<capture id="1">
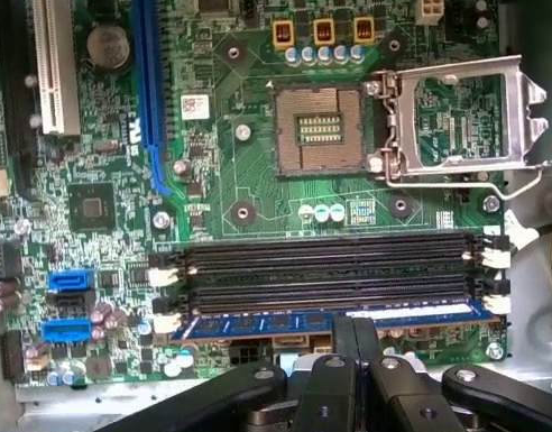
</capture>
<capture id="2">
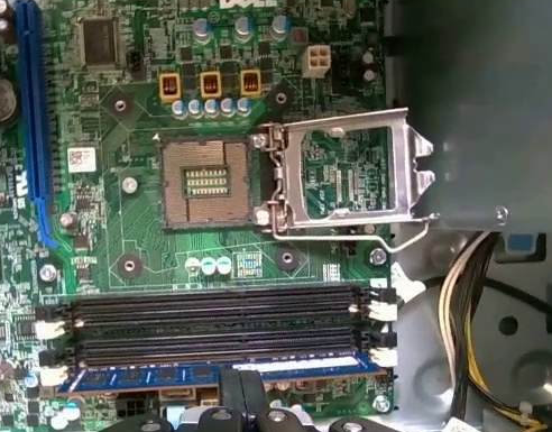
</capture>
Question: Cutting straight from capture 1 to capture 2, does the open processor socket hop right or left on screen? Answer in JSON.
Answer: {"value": "left"}

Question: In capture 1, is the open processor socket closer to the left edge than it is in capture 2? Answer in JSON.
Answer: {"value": "no"}

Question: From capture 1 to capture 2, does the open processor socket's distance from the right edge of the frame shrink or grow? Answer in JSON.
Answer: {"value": "grow"}

